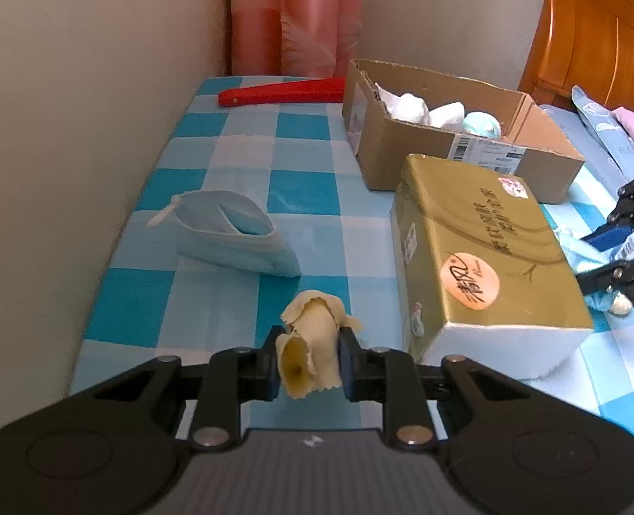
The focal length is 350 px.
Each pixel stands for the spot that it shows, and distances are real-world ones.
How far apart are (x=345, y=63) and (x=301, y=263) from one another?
518 mm

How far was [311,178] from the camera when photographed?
0.918 feet

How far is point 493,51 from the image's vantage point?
944mm

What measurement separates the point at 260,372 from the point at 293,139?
0.268 m

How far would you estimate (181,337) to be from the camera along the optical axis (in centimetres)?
17.8

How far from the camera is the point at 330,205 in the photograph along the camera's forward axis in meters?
0.259

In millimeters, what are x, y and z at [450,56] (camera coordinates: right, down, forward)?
(460, -687, 976)

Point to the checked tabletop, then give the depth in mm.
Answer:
(205, 163), 284 mm

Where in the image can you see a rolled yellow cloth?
[312, 342]

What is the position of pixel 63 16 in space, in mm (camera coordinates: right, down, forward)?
(-131, -124, 108)

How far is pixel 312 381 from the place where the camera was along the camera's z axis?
13.1 centimetres

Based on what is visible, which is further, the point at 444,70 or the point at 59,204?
the point at 444,70

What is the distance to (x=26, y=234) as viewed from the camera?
0.389 ft

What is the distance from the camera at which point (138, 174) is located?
251mm

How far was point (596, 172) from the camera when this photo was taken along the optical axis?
0.654m

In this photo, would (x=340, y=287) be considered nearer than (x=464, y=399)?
No

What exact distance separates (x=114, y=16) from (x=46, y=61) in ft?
0.266

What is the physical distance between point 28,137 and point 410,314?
0.213 meters

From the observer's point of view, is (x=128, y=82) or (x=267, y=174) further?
(x=267, y=174)
